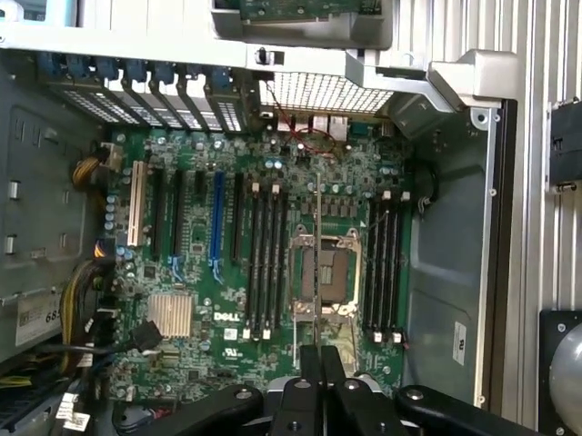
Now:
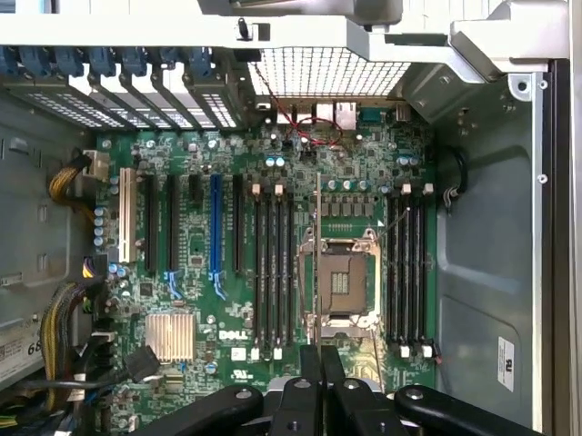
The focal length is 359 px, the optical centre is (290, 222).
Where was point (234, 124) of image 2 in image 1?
[239, 129]
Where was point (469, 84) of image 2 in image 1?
[441, 113]
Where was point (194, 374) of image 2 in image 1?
[189, 351]
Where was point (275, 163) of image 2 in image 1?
[273, 165]
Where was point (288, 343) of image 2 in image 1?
[276, 326]
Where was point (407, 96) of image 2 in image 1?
[392, 116]
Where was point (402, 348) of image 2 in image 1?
[375, 334]
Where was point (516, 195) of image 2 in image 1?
[474, 205]
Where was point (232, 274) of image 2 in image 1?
[229, 262]
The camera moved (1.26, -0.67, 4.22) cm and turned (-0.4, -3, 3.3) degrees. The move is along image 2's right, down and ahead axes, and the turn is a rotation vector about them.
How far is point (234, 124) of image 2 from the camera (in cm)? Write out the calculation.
In image 1: (239, 129)
Lens distortion: small
Without the rotation = (239, 129) rotated by (0.4, 3, -3.3) degrees = (253, 129)
Disparity in x = 253 - 234 = 19 px
Pixels from centre = 253 - 290 = -37 px
Depth = (focal length × move right - pixels from centre × move ahead) / disparity = (359 × 1.26 - (-37) × 4.22) / 19 = (452.34 - (-156.14)) / 19 = 608.48 / 19 = 32.0 cm
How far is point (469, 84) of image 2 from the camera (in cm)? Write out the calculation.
In image 1: (441, 113)
Lens distortion: small
Without the rotation = (441, 113) rotated by (0.4, 3, -3.3) degrees = (457, 98)
Disparity in y = 98 - 84 = 14 px
Pixels from centre = 98 - 222 = -124 px
Depth = (focal length × move down - pixels from centre × move ahead) / disparity = (359 × (-0.67) - (-124) × 4.22) / 14 = (-240.53 - (-523.28)) / 14 = 282.75 / 14 = 20.2 cm
